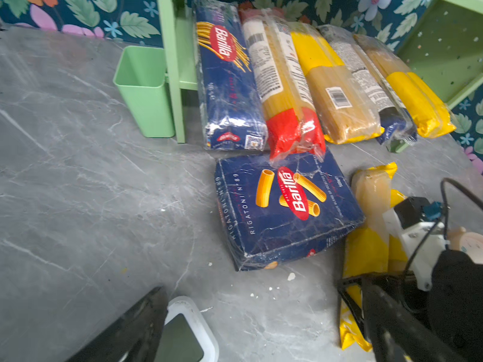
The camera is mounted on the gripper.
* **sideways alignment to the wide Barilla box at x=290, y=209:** 0.03 m right.
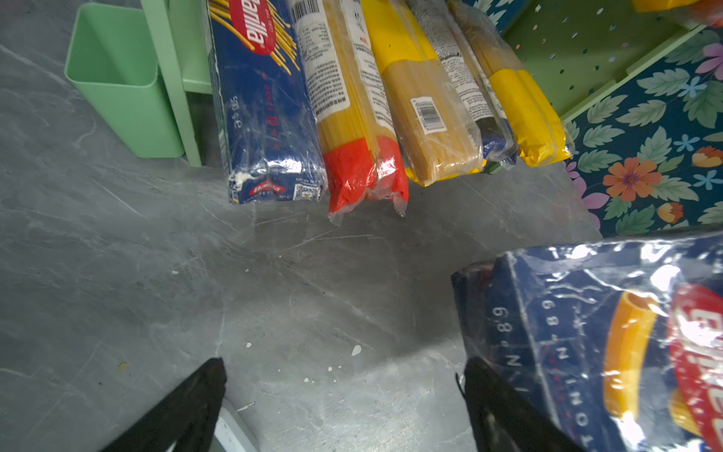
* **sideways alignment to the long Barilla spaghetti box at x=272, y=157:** 0.04 m left.
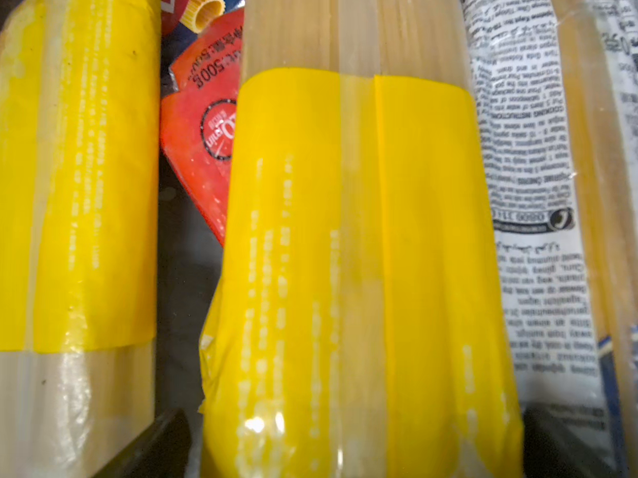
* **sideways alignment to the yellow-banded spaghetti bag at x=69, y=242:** 0.10 m left.
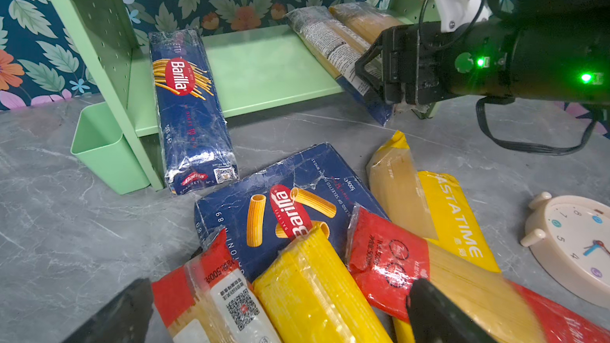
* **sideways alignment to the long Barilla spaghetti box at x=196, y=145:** 0.08 m left.
